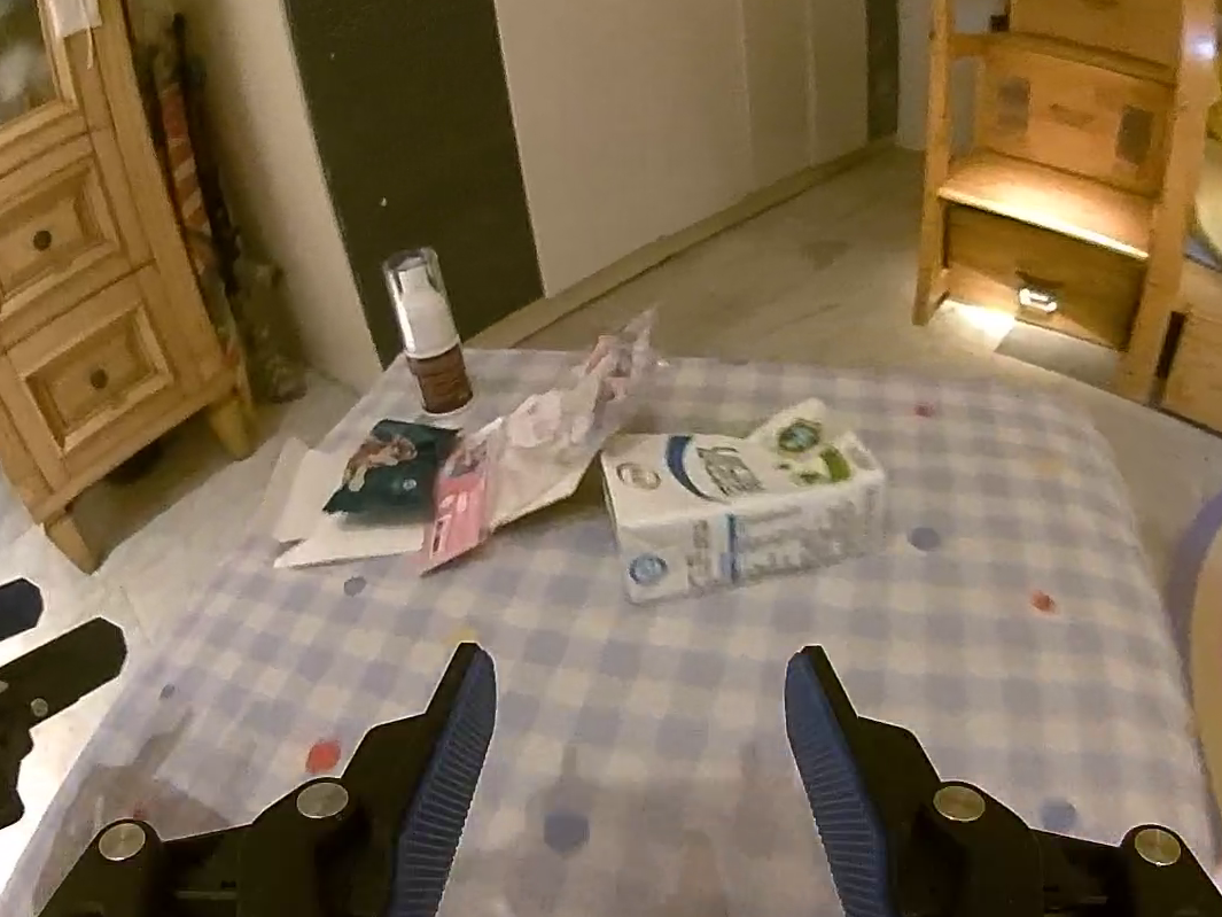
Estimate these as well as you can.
physical length of the milk carton: 10.6 centimetres
viewer distance to the table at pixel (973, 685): 23.0 centimetres
the milk carton observed depth: 26.1 centimetres
